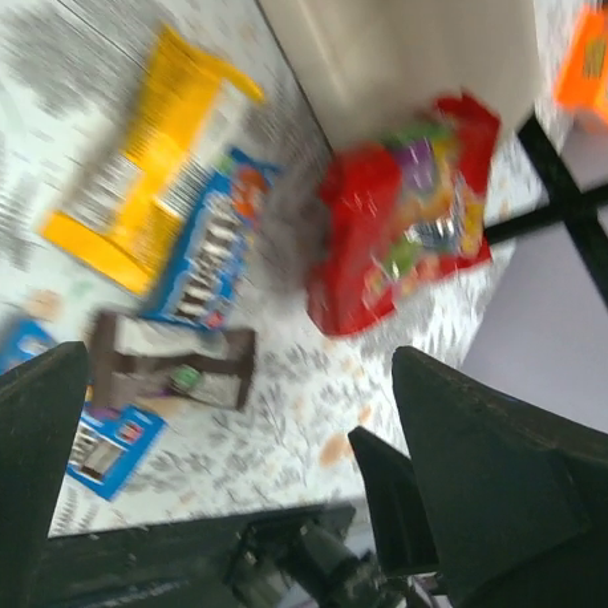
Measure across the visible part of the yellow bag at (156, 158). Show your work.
Physical size ≈ 13.3 cm
Edges: (92, 266), (218, 57)
Size in the image = √((218 − 92)² + (266 − 57)²) = 244 px
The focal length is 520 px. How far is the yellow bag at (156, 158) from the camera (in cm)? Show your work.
Depth = focal length × physical size / size in the image = 520 × 13.3 / 244 = 28.3 cm
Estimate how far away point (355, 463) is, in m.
0.601
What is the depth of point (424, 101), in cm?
40.8
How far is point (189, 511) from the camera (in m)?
0.432
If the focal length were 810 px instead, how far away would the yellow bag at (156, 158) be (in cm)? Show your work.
Depth = focal length × physical size / size in the image = 810 × 13.3 / 244 = 44.2 cm
